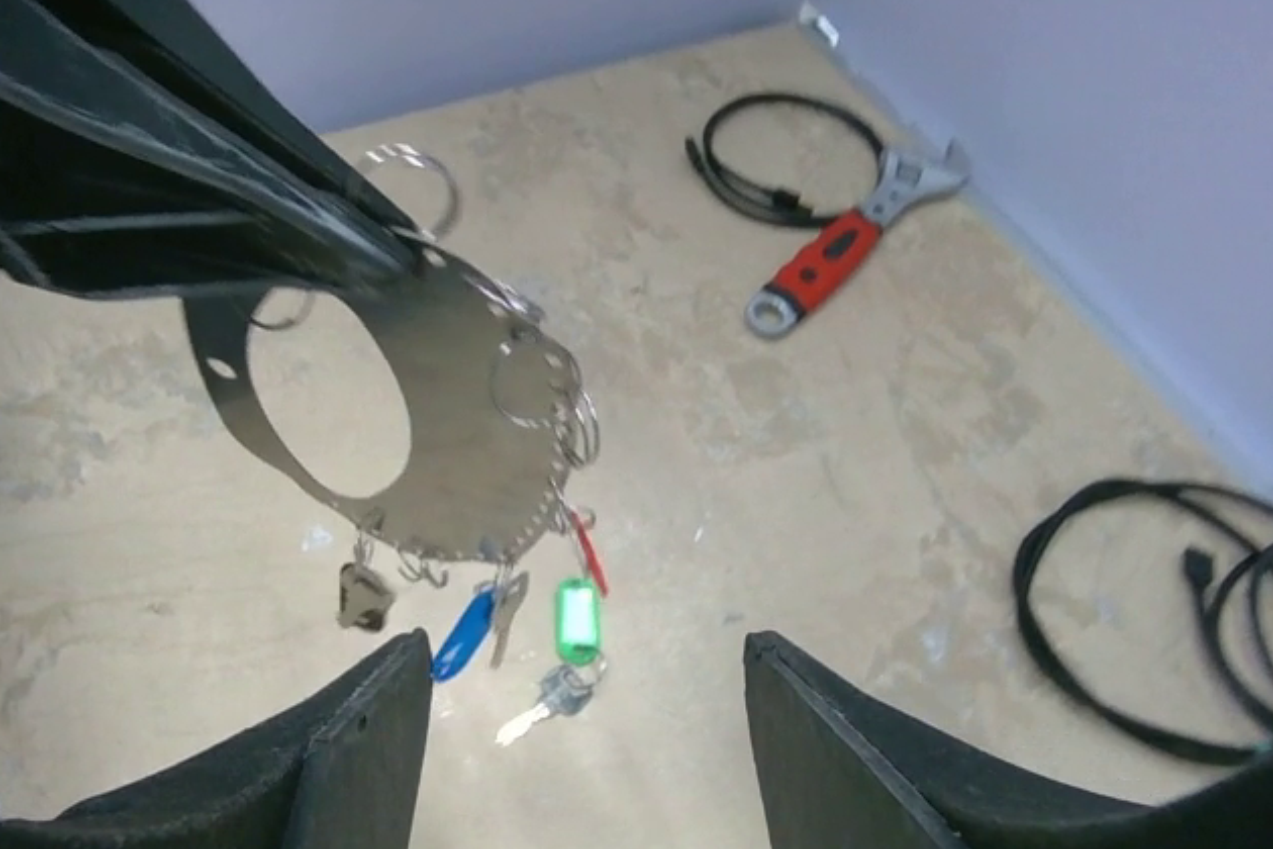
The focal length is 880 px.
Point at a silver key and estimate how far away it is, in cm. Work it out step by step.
Location: (568, 684)
Endpoints: (514, 740), (585, 669)
Span in pixels = √((585 − 514)² + (740 − 669)²) = 100 px
Physical span ≈ 5.0 cm
Distance from the camera = focal length × physical span / span in pixels = 880 × 5.0 / 100 = 44.0 cm
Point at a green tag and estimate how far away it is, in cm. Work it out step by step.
Location: (574, 599)
Endpoints: (577, 579), (577, 664)
Span in pixels = 664 − 579 = 85 px
Physical span ≈ 4.6 cm
Distance from the camera = focal length × physical span / span in pixels = 880 × 4.6 / 85 = 47.6 cm
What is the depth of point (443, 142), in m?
0.67
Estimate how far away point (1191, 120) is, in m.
0.53
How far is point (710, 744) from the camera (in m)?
0.44
